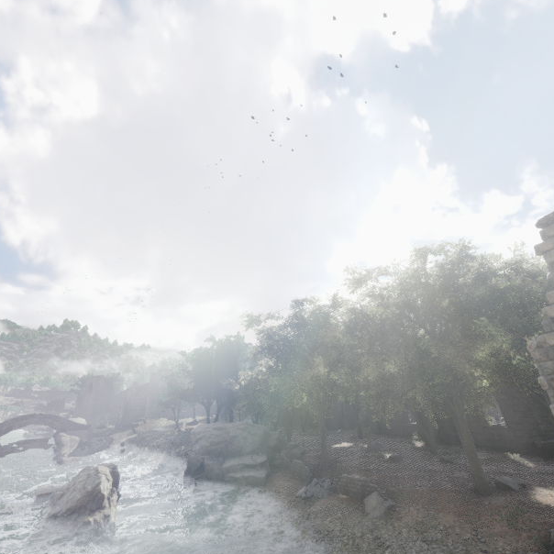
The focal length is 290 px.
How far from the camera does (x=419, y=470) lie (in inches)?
690

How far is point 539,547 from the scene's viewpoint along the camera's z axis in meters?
9.59

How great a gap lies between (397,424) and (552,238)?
28335 millimetres

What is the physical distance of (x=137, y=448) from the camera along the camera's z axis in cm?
3648

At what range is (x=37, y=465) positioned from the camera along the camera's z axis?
36.1 m

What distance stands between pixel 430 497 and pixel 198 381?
28.8 meters

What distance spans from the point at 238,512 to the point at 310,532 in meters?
5.89

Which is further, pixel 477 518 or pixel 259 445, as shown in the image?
pixel 259 445

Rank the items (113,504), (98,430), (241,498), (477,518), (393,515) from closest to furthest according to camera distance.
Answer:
(477,518) < (393,515) < (113,504) < (241,498) < (98,430)

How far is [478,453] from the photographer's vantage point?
21447mm

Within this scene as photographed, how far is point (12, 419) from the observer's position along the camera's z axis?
155 ft

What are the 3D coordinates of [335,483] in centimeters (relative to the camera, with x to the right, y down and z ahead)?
(333, 1176, 1673)

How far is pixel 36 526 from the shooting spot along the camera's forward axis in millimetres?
16614

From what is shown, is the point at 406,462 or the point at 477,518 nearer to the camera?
the point at 477,518

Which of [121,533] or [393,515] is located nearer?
[393,515]

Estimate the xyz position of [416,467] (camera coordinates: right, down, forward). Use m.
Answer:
(8.76, 11.92, 18.29)

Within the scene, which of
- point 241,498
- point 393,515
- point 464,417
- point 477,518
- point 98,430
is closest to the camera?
point 477,518

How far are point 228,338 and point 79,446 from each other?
2986cm

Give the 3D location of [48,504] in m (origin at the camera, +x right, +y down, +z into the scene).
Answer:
(-14.40, 14.35, 19.06)

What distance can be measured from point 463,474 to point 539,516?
19.3ft

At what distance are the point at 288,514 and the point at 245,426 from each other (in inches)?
441

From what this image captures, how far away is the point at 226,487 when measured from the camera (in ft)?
69.6

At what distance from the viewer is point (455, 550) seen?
410 inches
